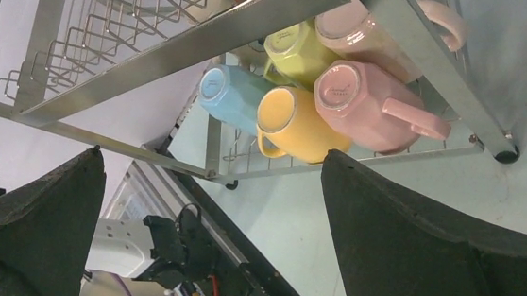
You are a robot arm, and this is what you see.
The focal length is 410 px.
1. Should someone behind the camera, looking the same way, grab the pink mug at (370, 109) with their left or right hand if they want to reach across their body?
Left.
2. If the left and right halves of the photo were swapped, would the pink mug at (370, 109) end up in the left half?
Yes.
